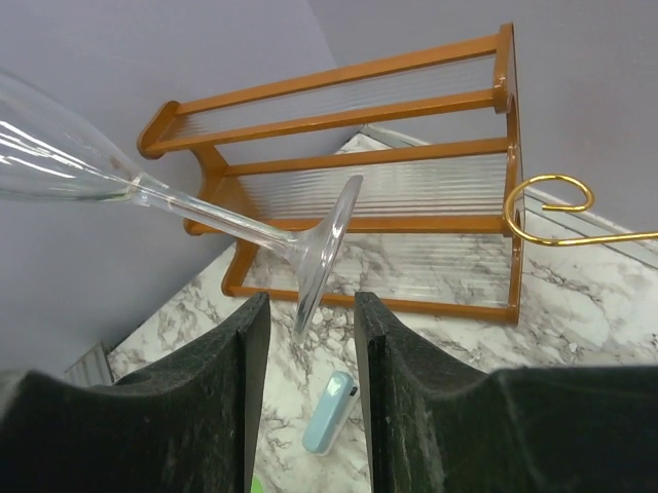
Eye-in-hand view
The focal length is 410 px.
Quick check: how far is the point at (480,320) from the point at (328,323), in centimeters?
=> About 22.8 cm, straight-line.
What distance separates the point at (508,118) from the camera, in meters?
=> 0.446 m, roughly.
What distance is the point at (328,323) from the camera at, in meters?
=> Roughly 0.640 m from the viewpoint.
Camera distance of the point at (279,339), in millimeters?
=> About 659 mm.
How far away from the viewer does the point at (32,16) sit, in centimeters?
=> Depth: 54.6 cm.
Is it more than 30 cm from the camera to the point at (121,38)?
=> Yep.
